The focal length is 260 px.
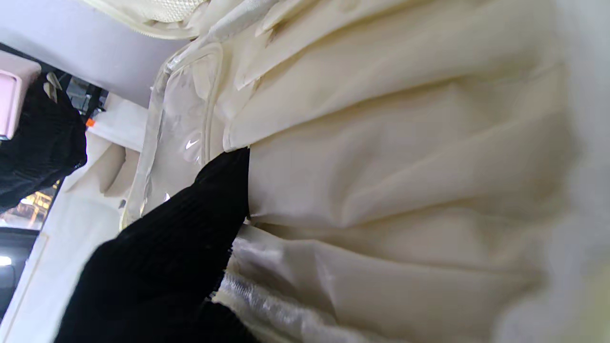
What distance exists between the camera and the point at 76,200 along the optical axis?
78.6cm

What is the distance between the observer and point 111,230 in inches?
33.11

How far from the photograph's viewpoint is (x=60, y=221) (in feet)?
2.509

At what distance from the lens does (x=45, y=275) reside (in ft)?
2.460

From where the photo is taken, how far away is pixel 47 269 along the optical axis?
753 millimetres
